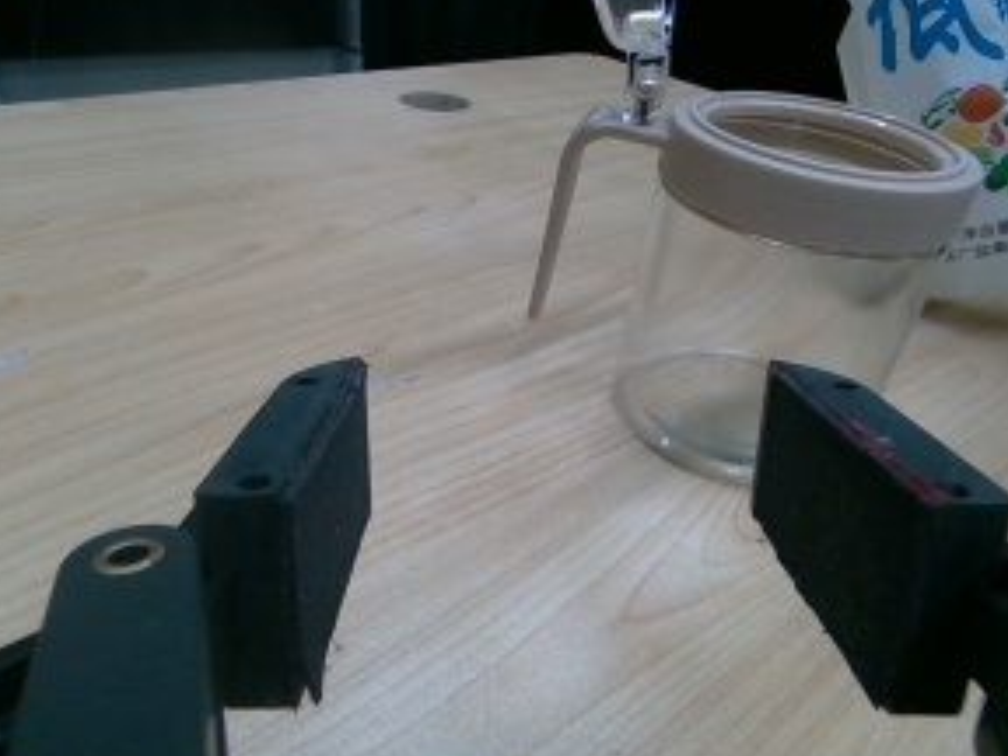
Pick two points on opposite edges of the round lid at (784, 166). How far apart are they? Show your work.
Physical span ≈ 7.2 cm
Endpoints: (669, 142), (967, 205)
Apparent span = √((967 - 669)² + (205 - 142)²) = 305 px
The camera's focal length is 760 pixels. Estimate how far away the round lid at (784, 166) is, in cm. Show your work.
Depth = focal length × physical span / apparent span = 760 × 7.2 / 305 = 17.9 cm
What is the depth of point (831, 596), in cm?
8.4
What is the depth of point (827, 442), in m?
0.085
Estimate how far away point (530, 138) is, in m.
0.478
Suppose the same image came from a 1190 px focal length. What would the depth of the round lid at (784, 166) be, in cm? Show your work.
Depth = focal length × physical span / apparent span = 1190 × 7.2 / 305 = 28.1 cm
